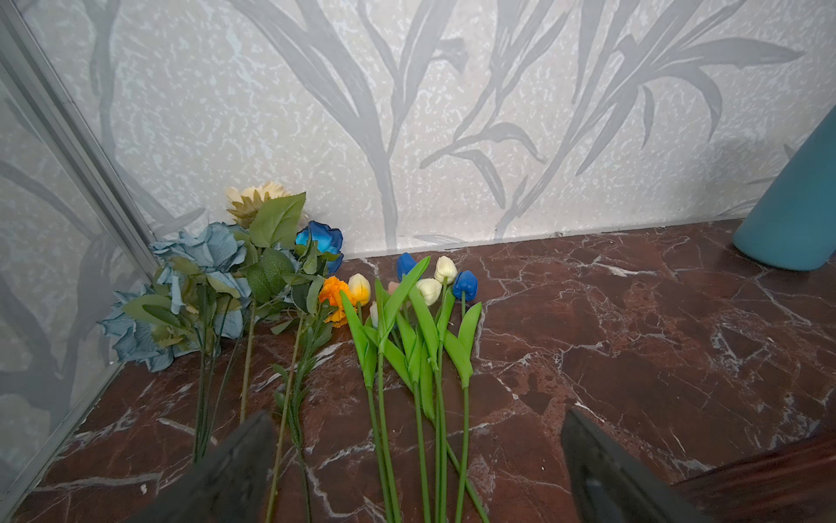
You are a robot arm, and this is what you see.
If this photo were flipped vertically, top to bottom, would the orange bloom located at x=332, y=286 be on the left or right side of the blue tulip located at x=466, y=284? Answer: Left.
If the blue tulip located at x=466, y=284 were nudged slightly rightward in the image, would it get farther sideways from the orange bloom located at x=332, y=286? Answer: Yes.
